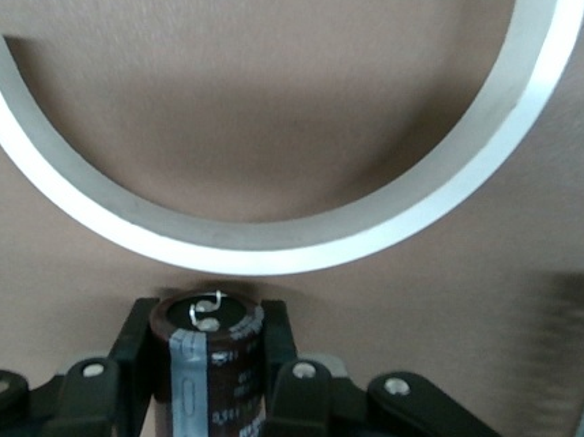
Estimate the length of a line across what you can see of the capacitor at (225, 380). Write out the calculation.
Physical size ≈ 2.6 cm
Edges: (158, 380), (262, 380)
Apparent size = 262 - 158 = 104 px
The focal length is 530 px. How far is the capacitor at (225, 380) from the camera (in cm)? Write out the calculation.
Depth = focal length · physical size / apparent size = 530 · 2.6 / 104 = 13.2 cm
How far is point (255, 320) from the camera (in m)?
0.137
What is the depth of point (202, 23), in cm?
15.3
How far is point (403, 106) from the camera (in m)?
0.155
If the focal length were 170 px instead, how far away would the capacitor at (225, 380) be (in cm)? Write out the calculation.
Depth = focal length · physical size / apparent size = 170 · 2.6 / 104 = 4.2 cm
